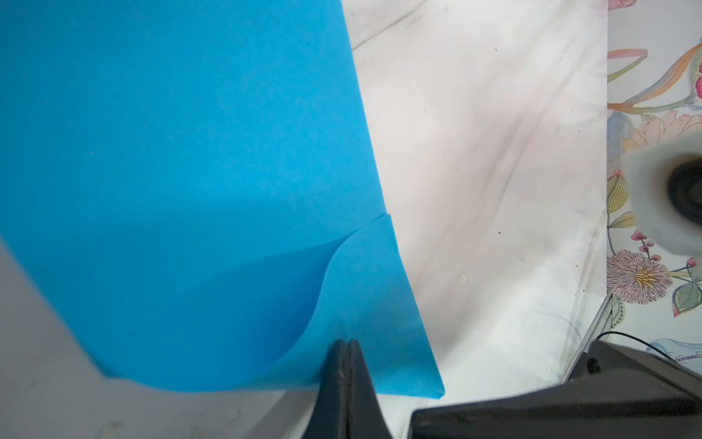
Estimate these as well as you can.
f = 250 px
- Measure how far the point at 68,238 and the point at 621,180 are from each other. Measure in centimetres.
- 68.1 cm
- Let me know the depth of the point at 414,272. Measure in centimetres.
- 12.5 cm
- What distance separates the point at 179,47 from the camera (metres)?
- 0.061 m
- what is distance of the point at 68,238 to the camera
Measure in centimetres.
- 5.1 cm
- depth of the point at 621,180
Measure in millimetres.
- 454 mm
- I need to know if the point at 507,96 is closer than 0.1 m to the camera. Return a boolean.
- false
